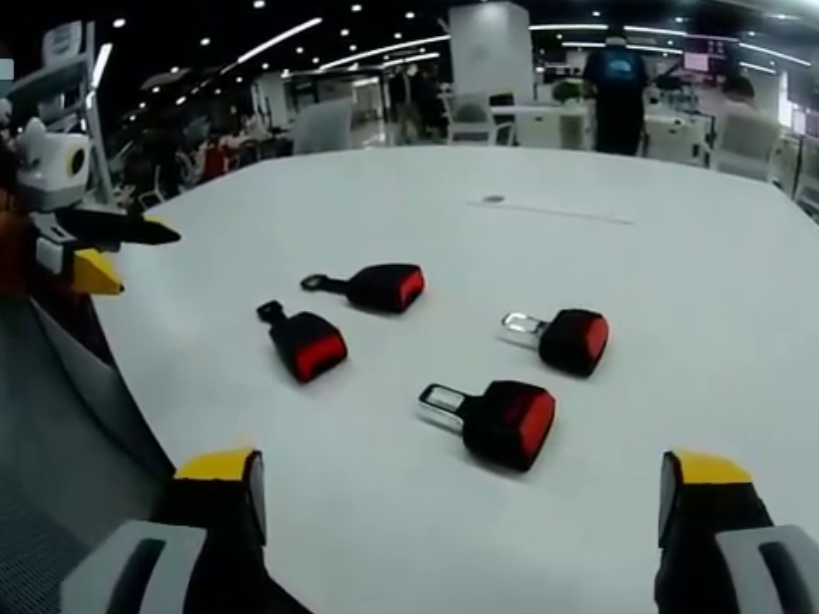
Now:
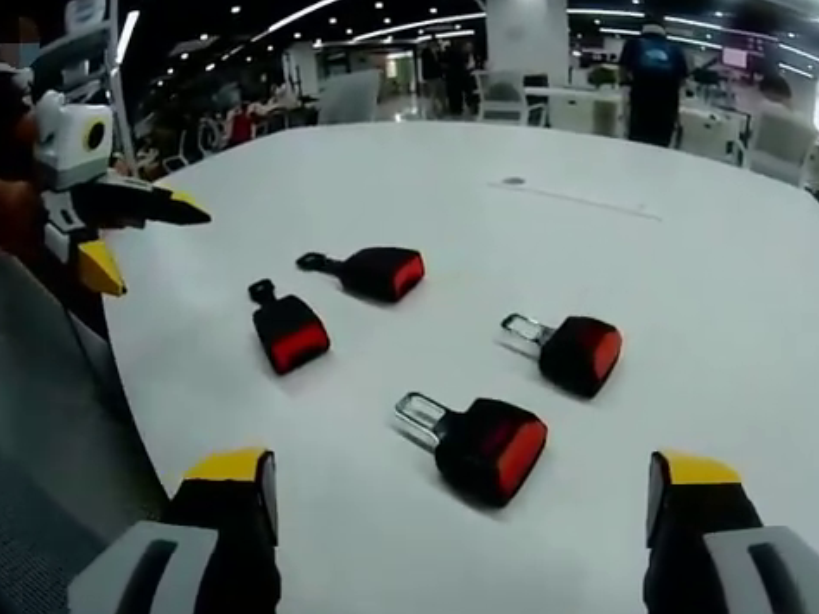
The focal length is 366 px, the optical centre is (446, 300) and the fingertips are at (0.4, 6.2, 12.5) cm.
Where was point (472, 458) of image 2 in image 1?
[497, 429]
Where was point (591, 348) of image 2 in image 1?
[583, 334]
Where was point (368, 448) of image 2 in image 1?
[397, 437]
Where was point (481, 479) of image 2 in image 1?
[506, 447]
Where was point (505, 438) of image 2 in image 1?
[522, 410]
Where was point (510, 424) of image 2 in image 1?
[525, 399]
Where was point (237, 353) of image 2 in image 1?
[255, 368]
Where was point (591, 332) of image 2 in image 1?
[582, 321]
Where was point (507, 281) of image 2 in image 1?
[498, 288]
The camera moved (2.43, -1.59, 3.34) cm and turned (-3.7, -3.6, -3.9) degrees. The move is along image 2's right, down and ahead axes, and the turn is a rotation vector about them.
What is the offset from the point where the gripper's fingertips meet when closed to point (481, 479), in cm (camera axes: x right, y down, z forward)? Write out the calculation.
Match in image 1: (506, 447)
Lens distortion: too large to triangulate
Depth by eye ≈ 16.9 cm
Right of the camera ≈ 1.7 cm
Down from the camera ≈ 9.1 cm
From the fingertips = (right, down, depth) − fingertips = (1.7, 9.1, 16.9) − (0.4, 6.2, 12.5) = (1.3, 2.9, 4.4) cm
If I closed now, would that point be between the fingertips? no
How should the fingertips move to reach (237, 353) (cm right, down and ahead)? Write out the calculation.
Match in image 1: (255, 368)
Lens distortion: too large to triangulate
Depth by eye ≈ 28.8 cm
Right of the camera ≈ -18.8 cm
Down from the camera ≈ 4.8 cm
From the fingertips = (right, down, depth) − fingertips = (-18.8, 4.8, 28.8) − (0.4, 6.2, 12.5) = (-19.2, -1.4, 16.3) cm
If I closed now, would that point be between the fingertips? no
